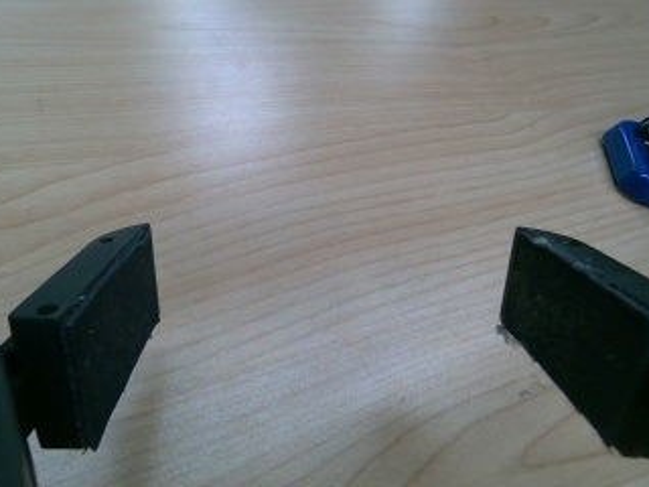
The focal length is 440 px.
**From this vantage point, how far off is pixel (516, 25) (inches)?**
approximately 11.5 in

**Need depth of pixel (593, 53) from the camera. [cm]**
approximately 28.8 cm

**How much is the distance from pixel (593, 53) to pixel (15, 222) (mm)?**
approximately 327 mm

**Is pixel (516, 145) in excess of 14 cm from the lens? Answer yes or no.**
yes

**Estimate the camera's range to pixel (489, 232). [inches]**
approximately 6.6 in

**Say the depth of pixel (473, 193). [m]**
approximately 0.178 m

